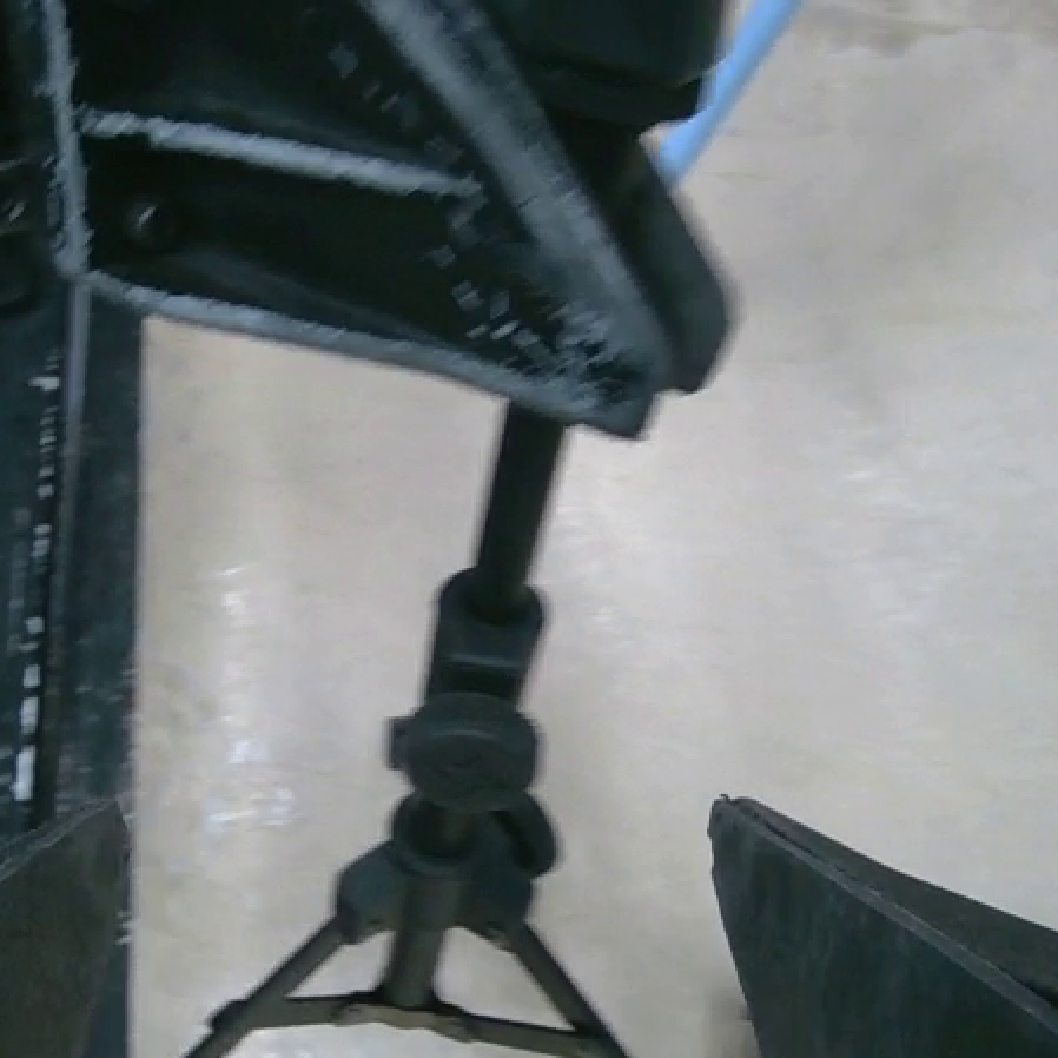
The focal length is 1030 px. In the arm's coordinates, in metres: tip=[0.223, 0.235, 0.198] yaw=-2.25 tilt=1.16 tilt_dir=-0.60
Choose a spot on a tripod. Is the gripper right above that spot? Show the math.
Tripod: at (460, 861)
Where the gripper would land: (451, 865)
Offset right in the image ≈ 0.001 m
Offset up in the image ≈ 0.001 m
Image right, in the arm's axes = (cos(yaw), sin(yaw)) = (cos(-2.25), sin(-2.25)) = (-0.628, -0.778)
Image up, in the arm's axes = (-sin(yaw), cos(yaw)) = (0.778, -0.628)
Move = offset right · image right + offset up · image up = 0.001 · (-0.628, -0.778) + 0.001 · (0.778, -0.628) = (0.000, -0.001) m
New position = tip + move = (0.223, 0.235) + (0.000, -0.001) = (0.223, 0.234) m
Length of the move = √(0.000² + (-0.001)²) = 0.001 m
Lined up (within 0.02 m)? 0.001 < 0.02, so yes
